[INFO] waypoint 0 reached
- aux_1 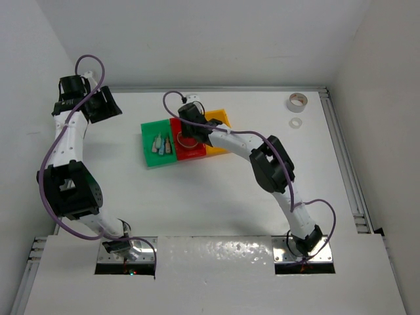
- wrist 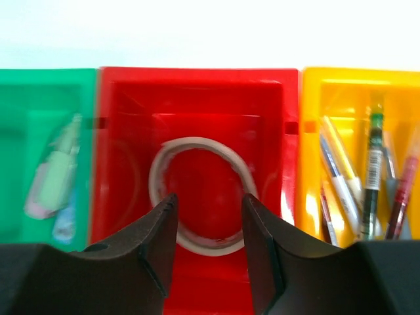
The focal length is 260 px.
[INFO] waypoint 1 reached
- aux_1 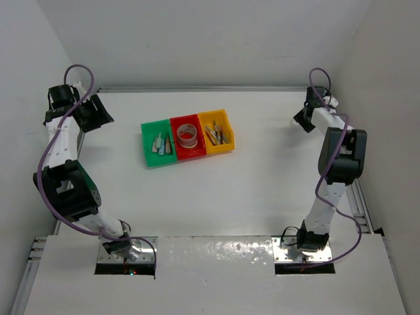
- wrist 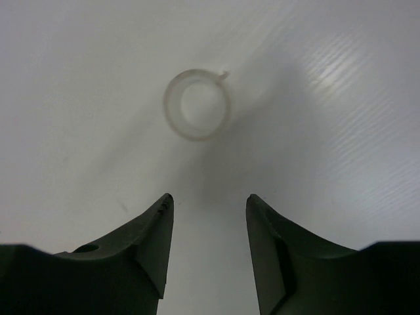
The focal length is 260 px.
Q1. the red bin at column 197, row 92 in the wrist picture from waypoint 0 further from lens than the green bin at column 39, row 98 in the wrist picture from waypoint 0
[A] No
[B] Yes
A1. A

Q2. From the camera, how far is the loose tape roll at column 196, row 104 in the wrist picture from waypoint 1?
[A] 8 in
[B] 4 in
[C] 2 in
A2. A

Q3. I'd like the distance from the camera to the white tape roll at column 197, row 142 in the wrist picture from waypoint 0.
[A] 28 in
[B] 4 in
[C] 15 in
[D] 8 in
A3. D

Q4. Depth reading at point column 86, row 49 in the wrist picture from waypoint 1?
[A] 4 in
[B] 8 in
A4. B

